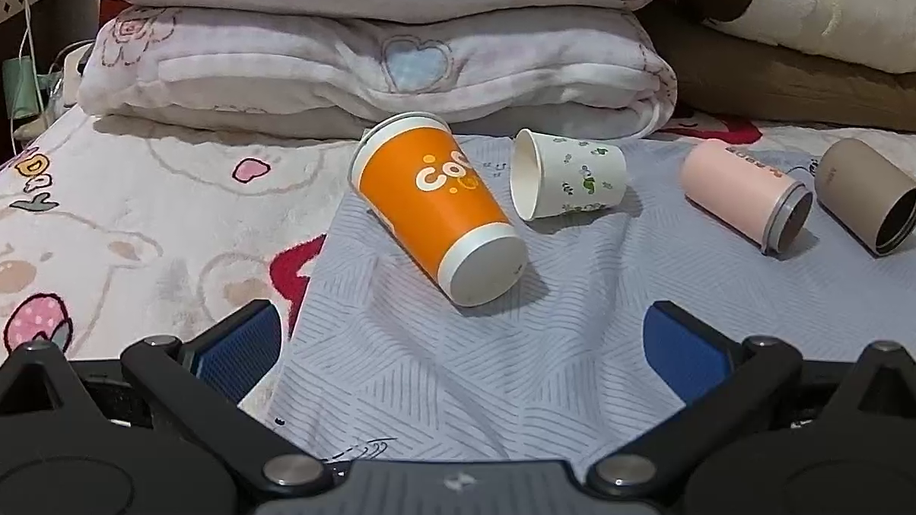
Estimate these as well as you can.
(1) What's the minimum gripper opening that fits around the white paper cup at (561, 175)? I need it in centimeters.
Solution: Close to 5.7 centimeters.
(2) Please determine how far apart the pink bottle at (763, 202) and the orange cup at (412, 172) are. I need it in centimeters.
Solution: Approximately 27.1 centimeters.
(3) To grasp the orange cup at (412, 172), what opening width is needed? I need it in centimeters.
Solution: 6.9 centimeters, roughly.
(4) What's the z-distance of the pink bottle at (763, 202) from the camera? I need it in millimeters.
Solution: The camera is 398 millimeters from the pink bottle at (763, 202).
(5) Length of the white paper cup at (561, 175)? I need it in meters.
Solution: 0.097 meters end to end.
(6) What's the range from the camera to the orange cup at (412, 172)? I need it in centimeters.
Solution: Depth: 38.0 centimeters.
